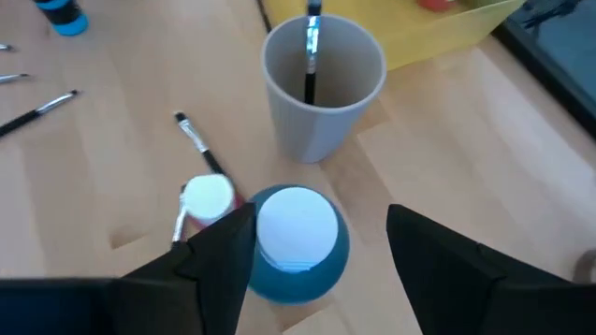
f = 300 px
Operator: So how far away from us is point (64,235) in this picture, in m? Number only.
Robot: 0.243
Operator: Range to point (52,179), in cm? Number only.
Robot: 25.9
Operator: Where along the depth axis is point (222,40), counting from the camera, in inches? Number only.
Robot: 13.3
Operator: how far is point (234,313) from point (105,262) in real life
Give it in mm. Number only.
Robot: 210
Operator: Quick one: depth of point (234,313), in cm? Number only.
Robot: 8.1
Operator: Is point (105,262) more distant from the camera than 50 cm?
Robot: No
